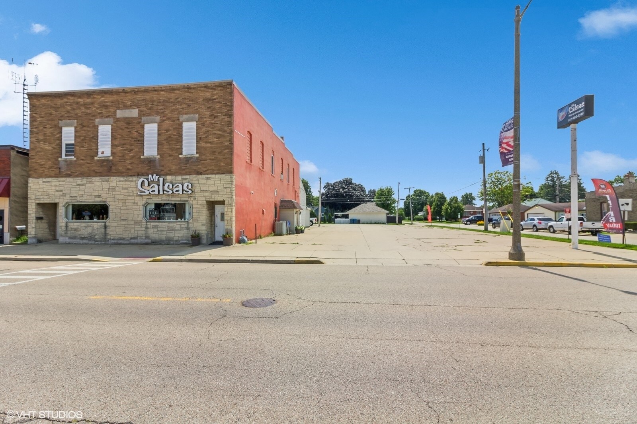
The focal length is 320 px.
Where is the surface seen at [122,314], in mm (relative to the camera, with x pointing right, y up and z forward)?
(-3424, -1780, 5582)

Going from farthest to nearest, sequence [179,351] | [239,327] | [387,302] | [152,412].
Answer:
[387,302], [239,327], [179,351], [152,412]

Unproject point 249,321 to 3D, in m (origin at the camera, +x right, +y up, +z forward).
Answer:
(-1.13, -1.78, 5.19)

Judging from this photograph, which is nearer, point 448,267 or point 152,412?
point 152,412

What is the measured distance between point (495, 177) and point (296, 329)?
4857 centimetres

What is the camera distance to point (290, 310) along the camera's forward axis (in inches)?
227

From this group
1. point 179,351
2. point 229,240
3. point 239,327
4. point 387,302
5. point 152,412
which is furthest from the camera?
point 229,240

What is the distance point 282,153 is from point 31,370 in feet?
93.5

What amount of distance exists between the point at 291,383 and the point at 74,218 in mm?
20940

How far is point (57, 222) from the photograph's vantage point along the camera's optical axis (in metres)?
19.0

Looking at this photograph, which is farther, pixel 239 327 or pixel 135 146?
pixel 135 146

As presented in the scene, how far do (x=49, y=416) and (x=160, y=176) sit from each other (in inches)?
664

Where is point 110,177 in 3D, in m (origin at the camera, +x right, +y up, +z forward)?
(-11.82, 1.96, 18.23)

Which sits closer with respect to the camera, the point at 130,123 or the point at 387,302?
the point at 387,302

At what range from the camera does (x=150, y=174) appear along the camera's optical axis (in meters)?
17.9

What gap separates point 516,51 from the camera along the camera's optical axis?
1248 cm

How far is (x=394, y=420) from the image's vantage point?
2705mm

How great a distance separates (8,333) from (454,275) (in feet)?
31.9

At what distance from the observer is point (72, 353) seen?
3988mm

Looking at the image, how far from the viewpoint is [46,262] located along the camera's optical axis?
13.0 m

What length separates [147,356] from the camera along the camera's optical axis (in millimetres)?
3908

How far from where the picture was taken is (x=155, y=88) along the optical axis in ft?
59.0

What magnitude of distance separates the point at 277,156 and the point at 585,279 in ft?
78.9
